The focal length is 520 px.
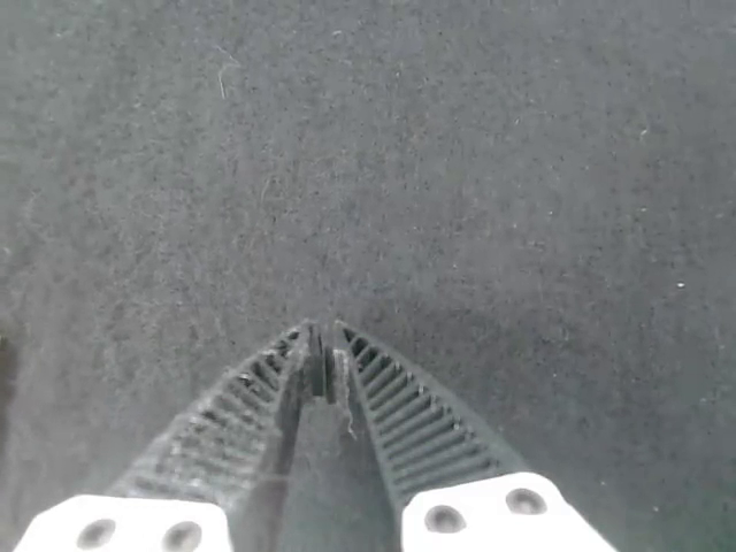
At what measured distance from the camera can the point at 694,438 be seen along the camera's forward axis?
0.142m

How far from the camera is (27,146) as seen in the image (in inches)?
5.94

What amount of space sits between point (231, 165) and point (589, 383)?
11.8 centimetres

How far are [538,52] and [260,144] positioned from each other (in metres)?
0.090

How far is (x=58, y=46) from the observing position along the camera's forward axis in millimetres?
156

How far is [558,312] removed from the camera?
0.147 meters

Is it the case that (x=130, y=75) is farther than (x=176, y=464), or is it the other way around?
(x=130, y=75)

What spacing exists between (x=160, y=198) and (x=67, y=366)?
5.2 centimetres

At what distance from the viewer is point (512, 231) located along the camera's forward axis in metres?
0.151

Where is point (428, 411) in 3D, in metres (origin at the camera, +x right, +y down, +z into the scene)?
(0.012, 0.026, 0.096)

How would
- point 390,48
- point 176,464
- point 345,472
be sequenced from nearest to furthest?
point 176,464, point 345,472, point 390,48

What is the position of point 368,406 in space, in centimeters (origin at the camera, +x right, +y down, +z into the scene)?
(0.1, 2.6, 9.9)

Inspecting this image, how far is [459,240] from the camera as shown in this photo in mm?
150

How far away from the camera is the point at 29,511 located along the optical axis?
135 mm

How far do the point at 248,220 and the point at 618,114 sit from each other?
0.115 m

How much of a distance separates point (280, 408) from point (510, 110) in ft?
0.369

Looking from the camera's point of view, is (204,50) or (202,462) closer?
(202,462)

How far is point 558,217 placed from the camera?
0.152 m

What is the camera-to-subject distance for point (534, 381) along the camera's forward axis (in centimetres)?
14.4

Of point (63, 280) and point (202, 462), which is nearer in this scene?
point (202, 462)

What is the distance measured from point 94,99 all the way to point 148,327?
0.069 metres

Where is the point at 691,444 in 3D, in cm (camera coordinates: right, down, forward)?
(9.0, 4.8, 14.2)

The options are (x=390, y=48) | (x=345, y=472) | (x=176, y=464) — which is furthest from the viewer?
(x=390, y=48)
